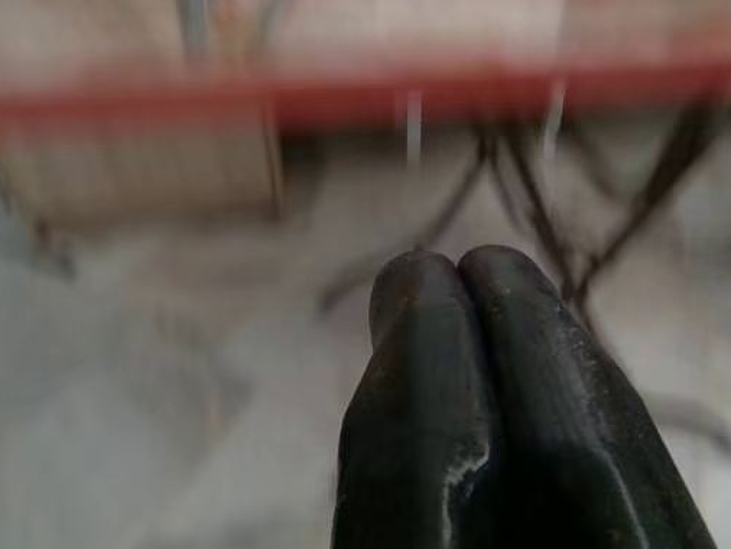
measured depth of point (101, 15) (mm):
240
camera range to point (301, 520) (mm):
834
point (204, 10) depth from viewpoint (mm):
238
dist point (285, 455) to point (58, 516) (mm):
331
